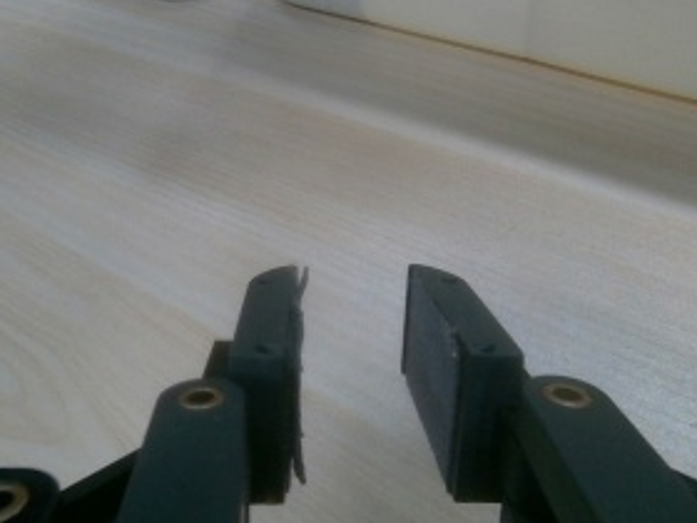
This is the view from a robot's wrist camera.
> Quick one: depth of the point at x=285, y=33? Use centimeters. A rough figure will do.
roughly 21 cm
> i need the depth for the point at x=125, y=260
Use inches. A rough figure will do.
roughly 7 in
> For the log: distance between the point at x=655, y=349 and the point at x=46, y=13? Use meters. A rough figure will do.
roughly 0.30 m
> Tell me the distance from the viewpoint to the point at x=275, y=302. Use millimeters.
roughly 89 mm
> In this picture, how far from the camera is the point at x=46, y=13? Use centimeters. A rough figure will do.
roughly 26 cm
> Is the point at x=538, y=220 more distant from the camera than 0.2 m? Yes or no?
no
